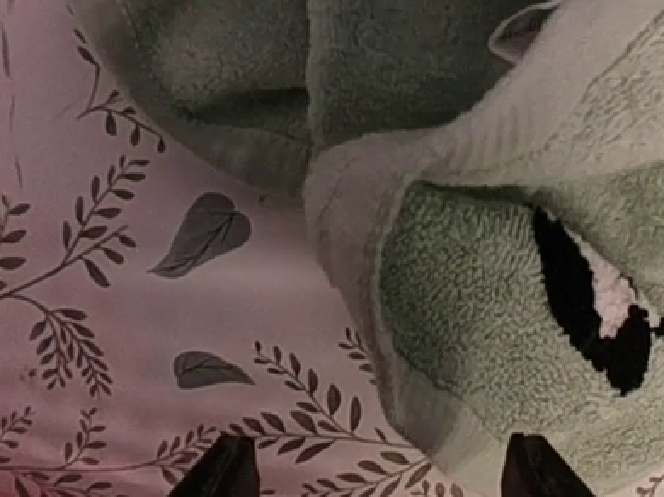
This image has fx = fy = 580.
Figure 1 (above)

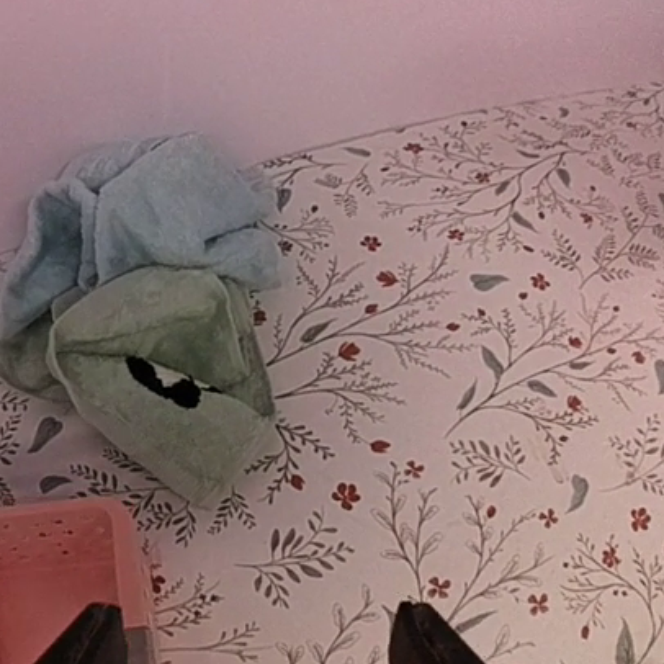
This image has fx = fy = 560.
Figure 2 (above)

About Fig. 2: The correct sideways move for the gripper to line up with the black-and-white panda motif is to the left.
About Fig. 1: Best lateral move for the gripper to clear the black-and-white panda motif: left.
